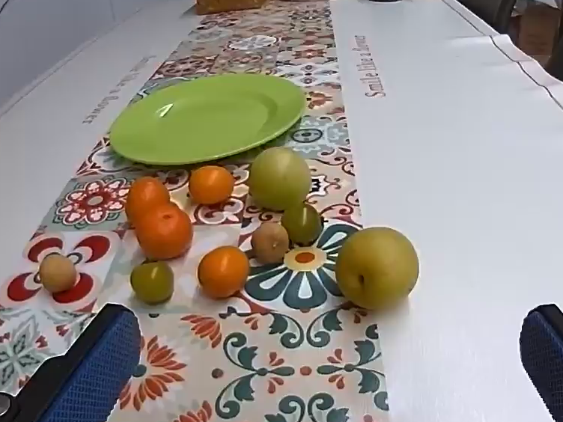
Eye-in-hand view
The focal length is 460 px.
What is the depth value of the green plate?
It's roughly 0.504 m from the lens.

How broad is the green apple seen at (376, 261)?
About 0.048 m, judging by the image.

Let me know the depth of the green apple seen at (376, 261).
It's about 0.252 m away.

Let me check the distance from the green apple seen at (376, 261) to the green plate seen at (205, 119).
It comes to 0.321 m.

